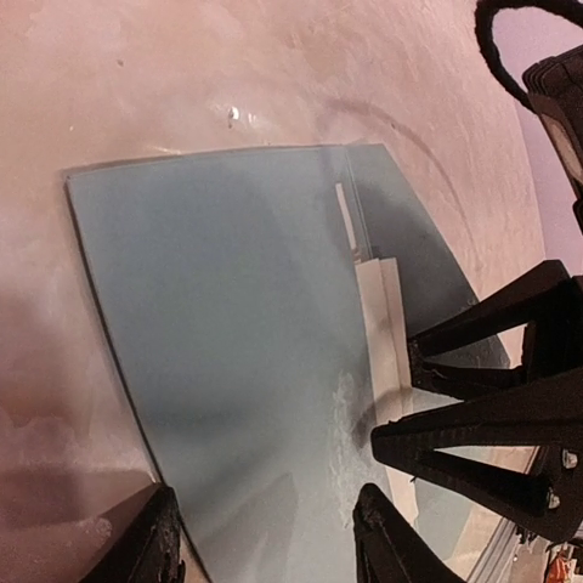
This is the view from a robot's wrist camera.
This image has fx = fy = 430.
- Tell me: right or left, which direction moves the gripper toward the envelope at (224,328)?
- Left
- Which way in the frame, right or left, does the letter at (379,304) need to be nudged to align with the gripper?
- Left
- Which way does the letter at (379,304) need to move relative to the camera to reach the envelope at (224,328), farther or closer?
- Closer
